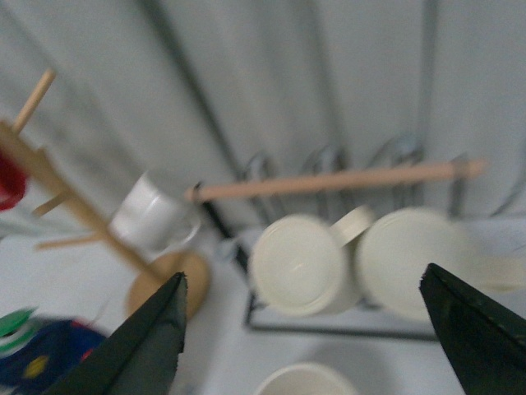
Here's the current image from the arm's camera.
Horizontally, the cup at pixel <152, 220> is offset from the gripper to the left.
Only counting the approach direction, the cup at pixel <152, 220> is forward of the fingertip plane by 18.8 cm.
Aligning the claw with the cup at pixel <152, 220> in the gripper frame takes 11.5 cm left and 10.4 cm down.
